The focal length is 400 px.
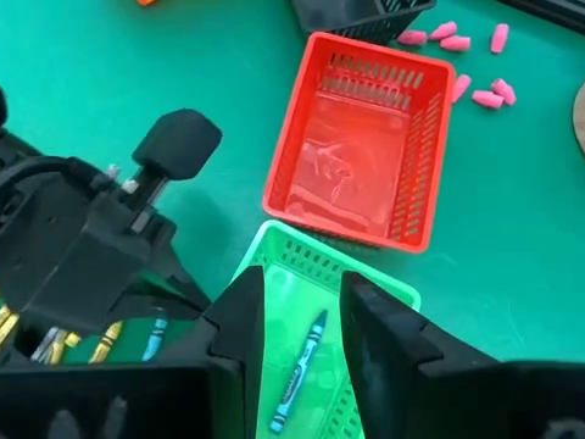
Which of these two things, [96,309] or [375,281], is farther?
[375,281]

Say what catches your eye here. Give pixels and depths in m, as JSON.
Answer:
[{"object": "basket", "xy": [288, 264], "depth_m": 0.302}]

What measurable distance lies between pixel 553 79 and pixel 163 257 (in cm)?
37.6

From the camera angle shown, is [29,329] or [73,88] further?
[73,88]

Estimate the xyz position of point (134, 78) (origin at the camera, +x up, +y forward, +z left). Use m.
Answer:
(0.131, 0.361, 0.147)

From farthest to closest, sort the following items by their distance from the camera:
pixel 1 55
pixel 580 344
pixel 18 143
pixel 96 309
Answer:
pixel 1 55
pixel 580 344
pixel 18 143
pixel 96 309

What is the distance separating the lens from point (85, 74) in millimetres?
358

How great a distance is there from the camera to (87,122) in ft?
1.118

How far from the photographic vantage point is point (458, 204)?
0.336 meters

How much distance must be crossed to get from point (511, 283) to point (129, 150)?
0.329 meters

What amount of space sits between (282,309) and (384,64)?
0.670 feet

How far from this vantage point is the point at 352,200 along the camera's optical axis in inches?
12.89

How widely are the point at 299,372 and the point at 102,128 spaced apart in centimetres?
26.2

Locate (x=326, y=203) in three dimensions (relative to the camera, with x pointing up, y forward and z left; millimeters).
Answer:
(13, 326, -27)

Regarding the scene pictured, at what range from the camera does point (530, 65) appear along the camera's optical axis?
1.247ft

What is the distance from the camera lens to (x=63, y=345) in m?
0.279

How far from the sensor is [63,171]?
15.8cm

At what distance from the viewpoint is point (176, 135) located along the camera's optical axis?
0.718ft
